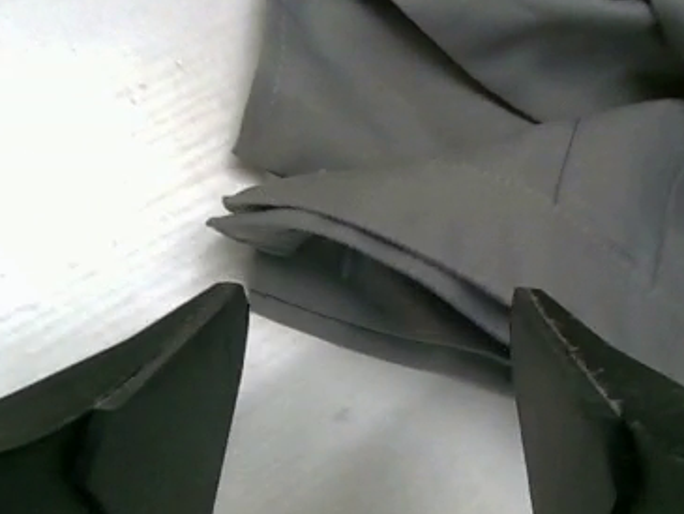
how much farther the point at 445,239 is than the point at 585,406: 103 millimetres.
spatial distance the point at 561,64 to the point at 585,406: 172 millimetres.
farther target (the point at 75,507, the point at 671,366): The point at 671,366.
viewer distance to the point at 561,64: 234 millimetres.
